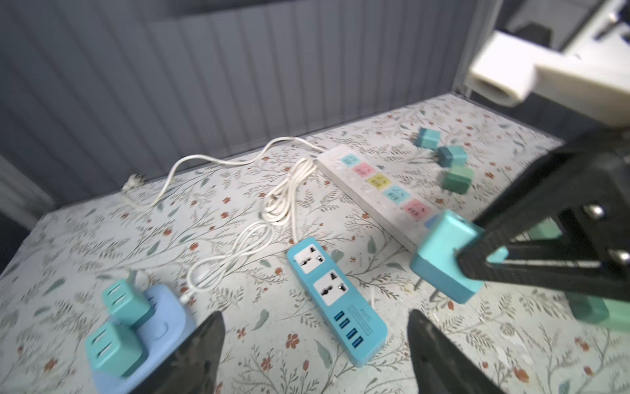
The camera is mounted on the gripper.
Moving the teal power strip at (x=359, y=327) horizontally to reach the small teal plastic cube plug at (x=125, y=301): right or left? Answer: Left.
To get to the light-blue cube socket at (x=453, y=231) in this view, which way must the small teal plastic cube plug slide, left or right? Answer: Right.
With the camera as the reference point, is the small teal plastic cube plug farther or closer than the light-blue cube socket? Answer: Farther.
